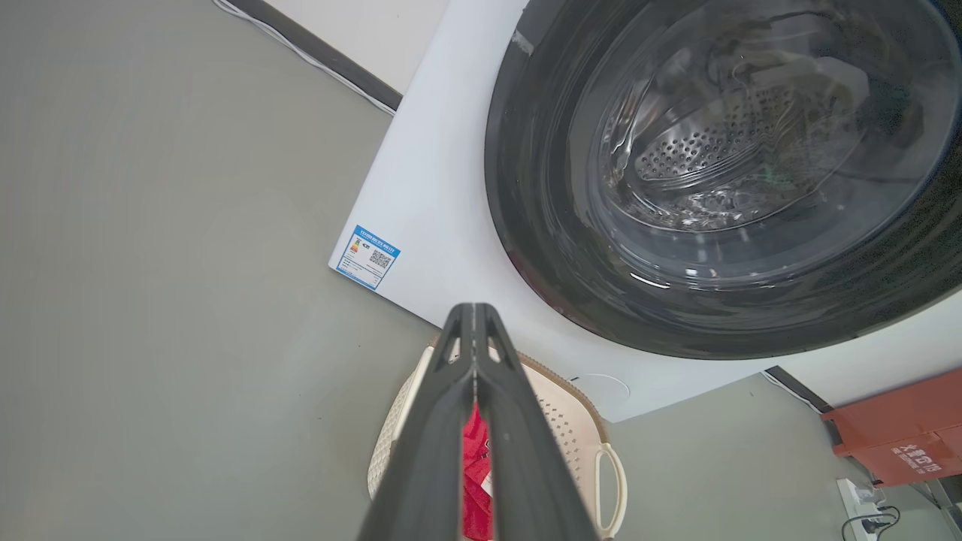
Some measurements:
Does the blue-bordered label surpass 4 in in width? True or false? false
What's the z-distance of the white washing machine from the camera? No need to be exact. Its depth is about 16 in.
